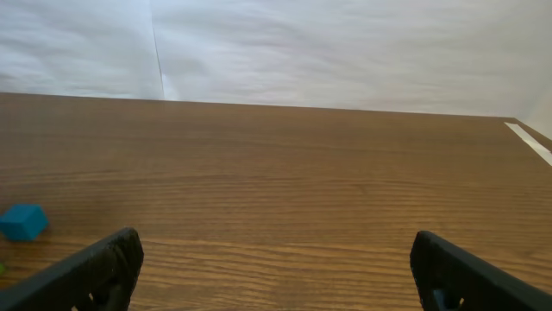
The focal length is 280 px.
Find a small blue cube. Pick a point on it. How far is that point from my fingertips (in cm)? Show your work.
Where the fingertips would meet: at (275, 245), depth ≈ 9.9 cm
Small blue cube: at (23, 221), depth ≈ 28.9 cm
Ahead = object depth - fingertip depth = 28.9 - 9.9 = 19.0 cm
Right of the fingertips ≈ -25.9 cm
Down from the fingertips ≈ 3.4 cm
Distance = sqrt(ahead^2 + right^2 + down^2) = sqrt(19.0^2 + (-25.9)^2 + 3.4^2) = 32.3 cm
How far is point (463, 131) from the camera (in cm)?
59.0
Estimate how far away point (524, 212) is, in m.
0.38
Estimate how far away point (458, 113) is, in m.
0.66
